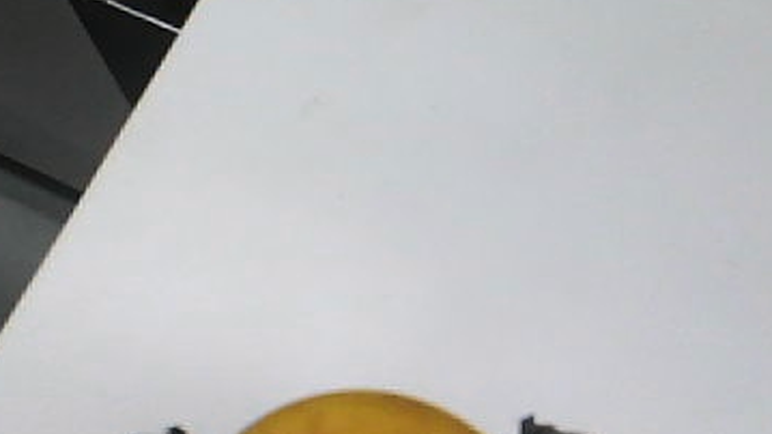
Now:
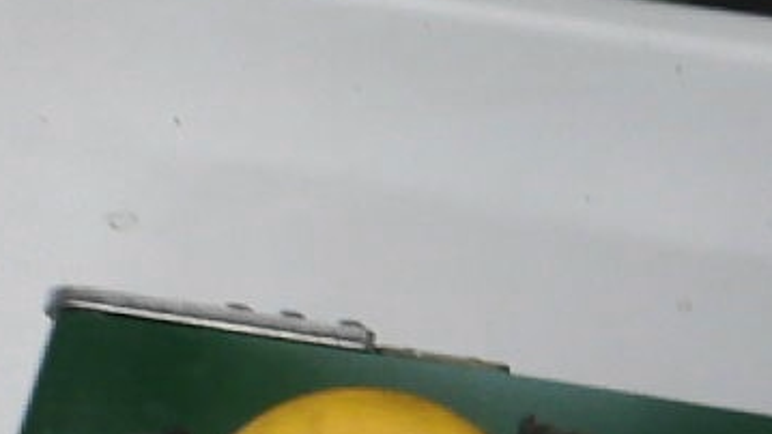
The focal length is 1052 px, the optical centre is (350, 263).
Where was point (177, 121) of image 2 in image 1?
out of view
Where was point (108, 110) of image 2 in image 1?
out of view
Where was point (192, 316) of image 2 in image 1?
out of view
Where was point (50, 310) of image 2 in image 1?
out of view
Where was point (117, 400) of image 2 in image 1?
out of view
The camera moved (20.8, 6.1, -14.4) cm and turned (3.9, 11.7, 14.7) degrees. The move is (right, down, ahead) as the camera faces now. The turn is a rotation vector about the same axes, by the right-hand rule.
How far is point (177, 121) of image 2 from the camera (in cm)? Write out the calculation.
Same point in image 1: out of view, so can't triangulate
Depth by eye ≈ 34.8 cm
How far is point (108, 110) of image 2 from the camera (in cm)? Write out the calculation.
Same point in image 1: out of view, so can't triangulate
Depth by eye ≈ 34.8 cm
